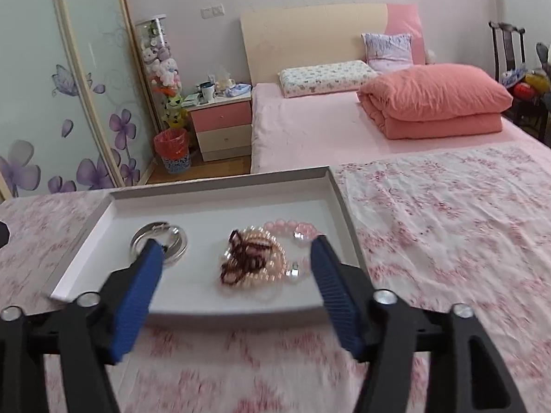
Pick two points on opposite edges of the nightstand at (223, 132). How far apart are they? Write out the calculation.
Physical size ≈ 46.4 cm
Edges: (218, 96), (227, 157)
Size in pixels = sqrt((227 - 218)^2 + (157 - 96)^2) = 62 px
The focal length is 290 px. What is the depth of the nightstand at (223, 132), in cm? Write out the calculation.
Distance from the camera = focal length * physical size / size in pixels = 290 * 46.4 / 62 = 217.0 cm
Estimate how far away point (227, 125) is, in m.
2.046
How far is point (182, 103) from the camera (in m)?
2.014
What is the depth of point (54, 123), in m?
1.222
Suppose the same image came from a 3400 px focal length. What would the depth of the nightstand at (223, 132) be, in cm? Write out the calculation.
Distance from the camera = focal length * physical size / size in pixels = 3400 * 46.4 / 62 = 2544.5 cm
